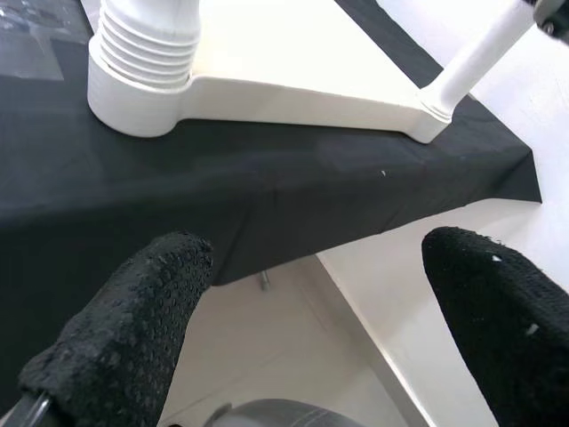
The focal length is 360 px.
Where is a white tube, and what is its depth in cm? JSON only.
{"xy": [484, 51], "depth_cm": 40.2}
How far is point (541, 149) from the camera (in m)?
0.741
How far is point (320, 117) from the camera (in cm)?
32.0
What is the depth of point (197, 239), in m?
0.097
